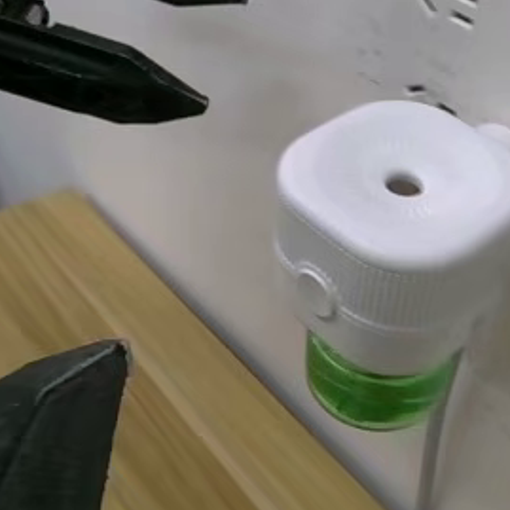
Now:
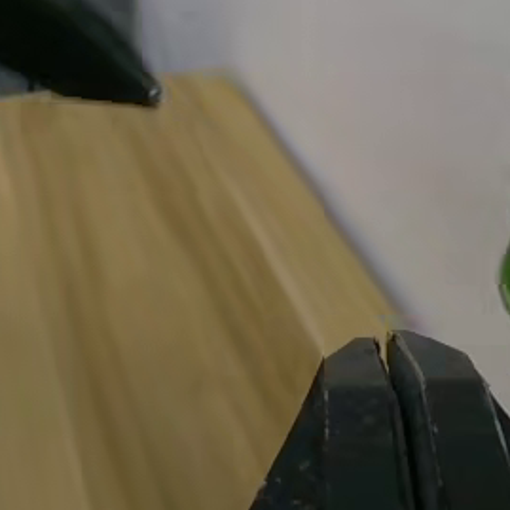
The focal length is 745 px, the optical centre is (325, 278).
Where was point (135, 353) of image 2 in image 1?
hidden
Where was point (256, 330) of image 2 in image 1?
[140, 434]
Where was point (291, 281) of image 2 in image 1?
[166, 378]
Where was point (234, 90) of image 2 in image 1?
[83, 204]
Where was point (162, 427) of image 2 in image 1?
out of view
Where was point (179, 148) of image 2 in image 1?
[38, 272]
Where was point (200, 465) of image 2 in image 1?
out of view
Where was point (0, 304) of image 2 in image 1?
out of view
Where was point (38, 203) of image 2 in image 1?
out of view
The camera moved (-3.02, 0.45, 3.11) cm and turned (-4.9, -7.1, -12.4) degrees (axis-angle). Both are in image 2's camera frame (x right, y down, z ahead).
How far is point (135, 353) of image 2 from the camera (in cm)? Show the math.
Same point in image 1: hidden, so can't triangulate
Depth by eye: about 44.3 cm
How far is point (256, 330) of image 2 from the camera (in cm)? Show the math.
Same point in image 1: (140, 434)
Lens distortion: small
Corrected for the turn = (140, 434) rotated by (4.9, 7.1, 12.4) degrees = (215, 334)
Parallax in x = 215 - 256 = -41 px
Pixels from centre = 215 - 325 = -110 px
Depth = (focal length * move right - pixels from centre * move ahead) / parallax = (745 * (-3.02) - (-110) * 3.11) / (-41) = (-2249.9 - (-342.1)) / (-41) = -1907.8 / (-41) = 46.5 cm
